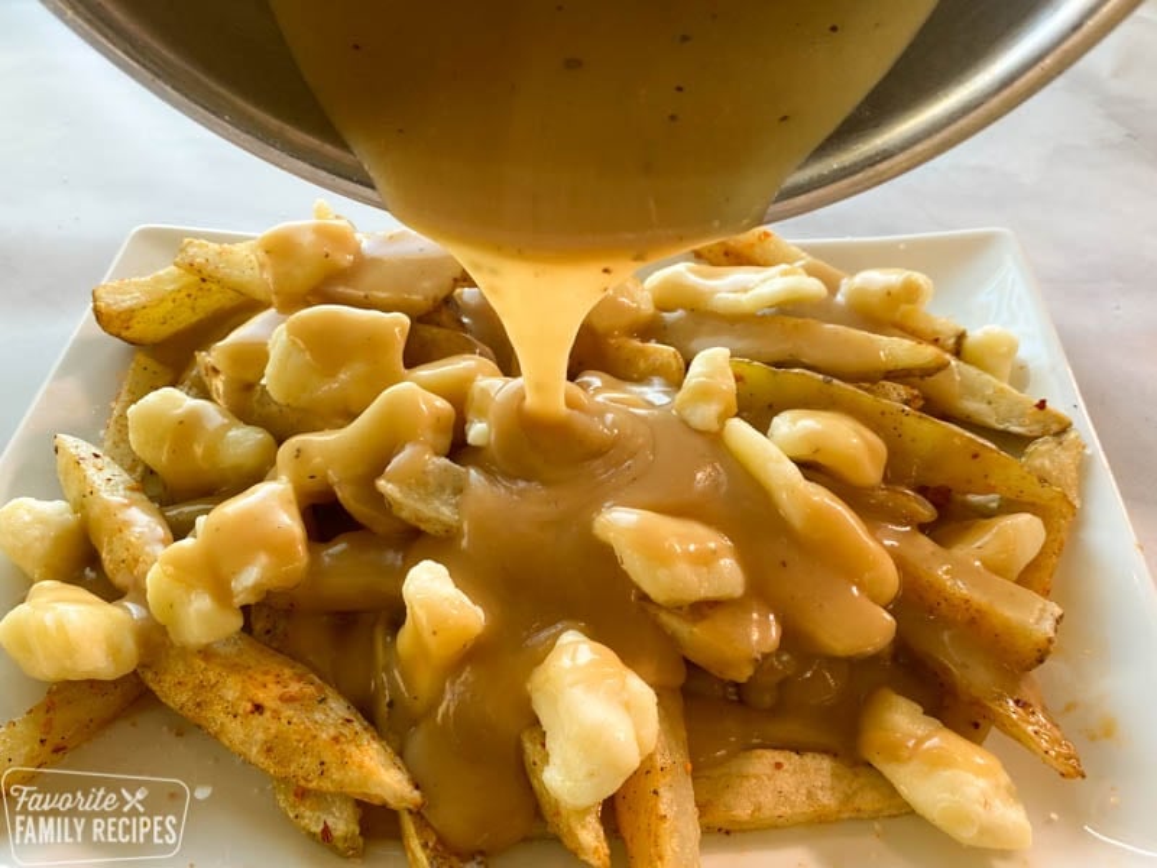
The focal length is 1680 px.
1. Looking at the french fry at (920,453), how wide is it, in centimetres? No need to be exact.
approx. 2 cm
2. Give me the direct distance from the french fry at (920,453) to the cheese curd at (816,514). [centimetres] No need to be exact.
approx. 5 cm
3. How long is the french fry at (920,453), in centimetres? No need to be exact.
approx. 9 cm
